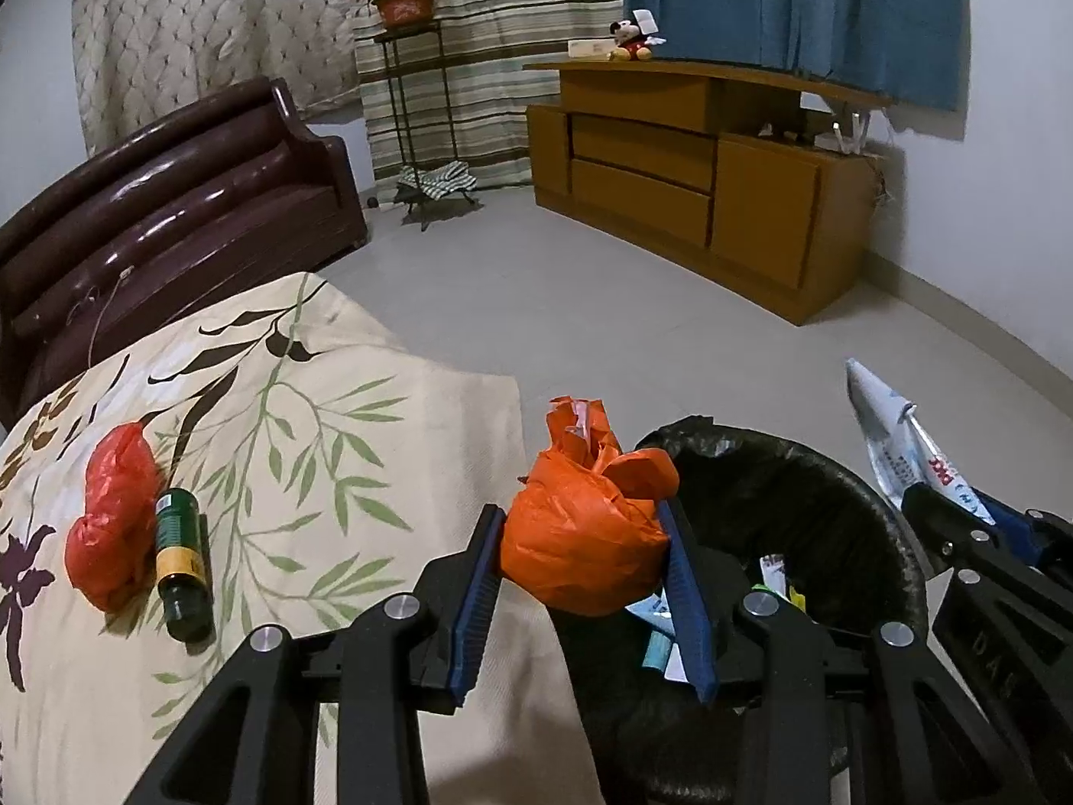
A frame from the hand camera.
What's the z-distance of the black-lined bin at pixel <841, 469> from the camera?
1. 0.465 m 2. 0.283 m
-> 2
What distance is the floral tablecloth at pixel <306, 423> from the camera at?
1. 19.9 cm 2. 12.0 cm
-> 1
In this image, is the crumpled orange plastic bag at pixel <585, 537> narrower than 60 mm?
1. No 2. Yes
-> 2
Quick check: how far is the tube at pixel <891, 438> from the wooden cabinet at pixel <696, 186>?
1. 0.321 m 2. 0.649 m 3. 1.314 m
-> 3
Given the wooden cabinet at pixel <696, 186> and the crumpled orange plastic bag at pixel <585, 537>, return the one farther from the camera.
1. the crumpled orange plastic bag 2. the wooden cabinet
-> 2
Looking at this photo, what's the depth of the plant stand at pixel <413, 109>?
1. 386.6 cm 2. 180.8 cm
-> 2
